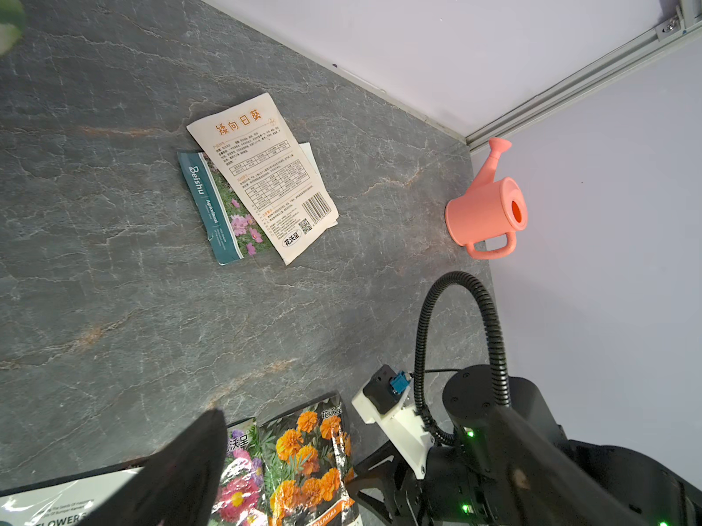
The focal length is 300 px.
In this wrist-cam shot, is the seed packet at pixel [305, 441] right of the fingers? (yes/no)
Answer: No.
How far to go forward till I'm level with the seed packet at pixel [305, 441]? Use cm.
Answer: 14.5
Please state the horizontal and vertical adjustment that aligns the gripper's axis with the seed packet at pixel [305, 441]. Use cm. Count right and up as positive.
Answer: (-5.1, -22.9)
